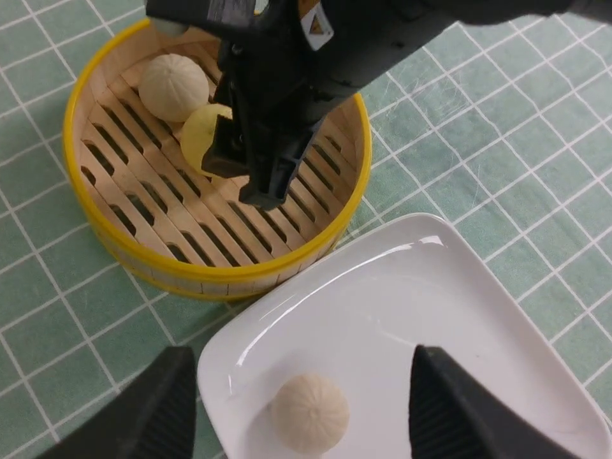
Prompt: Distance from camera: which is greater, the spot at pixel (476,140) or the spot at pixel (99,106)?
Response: spot at pixel (476,140)

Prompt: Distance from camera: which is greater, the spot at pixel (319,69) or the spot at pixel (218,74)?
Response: spot at pixel (218,74)

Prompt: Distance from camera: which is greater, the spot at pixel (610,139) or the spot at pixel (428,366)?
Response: spot at pixel (610,139)

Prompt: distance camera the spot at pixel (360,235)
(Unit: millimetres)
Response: 472

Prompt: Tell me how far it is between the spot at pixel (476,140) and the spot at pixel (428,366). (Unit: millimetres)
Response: 449

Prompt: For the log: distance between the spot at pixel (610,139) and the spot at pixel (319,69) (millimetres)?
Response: 381

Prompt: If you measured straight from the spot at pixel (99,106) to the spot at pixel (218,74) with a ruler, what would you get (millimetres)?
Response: 100

